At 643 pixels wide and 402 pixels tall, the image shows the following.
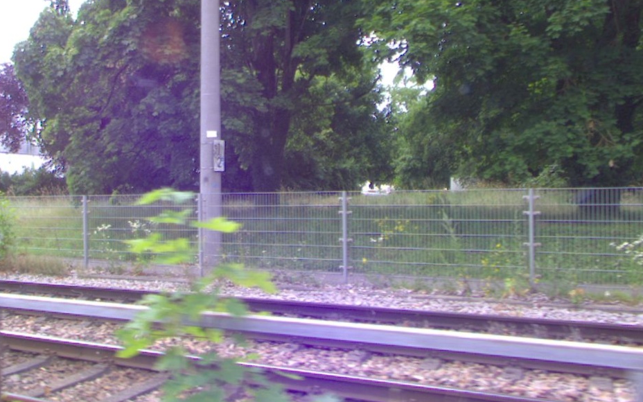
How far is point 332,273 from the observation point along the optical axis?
41.4 feet

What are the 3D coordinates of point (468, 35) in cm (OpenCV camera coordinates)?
(246, -274, 1221)

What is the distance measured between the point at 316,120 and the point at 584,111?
48.2ft

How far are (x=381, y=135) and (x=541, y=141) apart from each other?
36500 mm

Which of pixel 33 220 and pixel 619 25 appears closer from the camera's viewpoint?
pixel 619 25

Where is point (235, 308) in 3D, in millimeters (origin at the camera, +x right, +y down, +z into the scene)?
(-1124, 1335, 8729)

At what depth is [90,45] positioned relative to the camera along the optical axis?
47.3 feet

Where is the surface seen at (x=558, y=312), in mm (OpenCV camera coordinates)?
(2809, 1286, 8835)

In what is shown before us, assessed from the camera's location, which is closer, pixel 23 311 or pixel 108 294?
pixel 23 311

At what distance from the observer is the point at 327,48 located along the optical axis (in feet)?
51.5

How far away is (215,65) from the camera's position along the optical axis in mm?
13641

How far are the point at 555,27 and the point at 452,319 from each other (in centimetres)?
650

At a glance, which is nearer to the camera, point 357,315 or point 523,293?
point 357,315

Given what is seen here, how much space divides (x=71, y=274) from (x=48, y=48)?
619 centimetres

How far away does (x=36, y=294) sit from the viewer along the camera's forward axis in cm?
983

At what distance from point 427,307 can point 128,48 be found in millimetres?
8689

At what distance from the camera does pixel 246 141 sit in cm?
2122

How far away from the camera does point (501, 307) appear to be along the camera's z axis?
8950 mm

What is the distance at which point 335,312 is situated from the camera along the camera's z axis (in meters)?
8.24

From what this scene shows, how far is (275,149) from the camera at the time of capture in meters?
20.7

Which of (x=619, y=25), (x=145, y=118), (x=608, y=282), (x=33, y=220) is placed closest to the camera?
(x=608, y=282)

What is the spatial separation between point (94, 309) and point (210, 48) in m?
7.22

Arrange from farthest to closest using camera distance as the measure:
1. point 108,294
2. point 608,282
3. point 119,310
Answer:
point 608,282 > point 108,294 > point 119,310
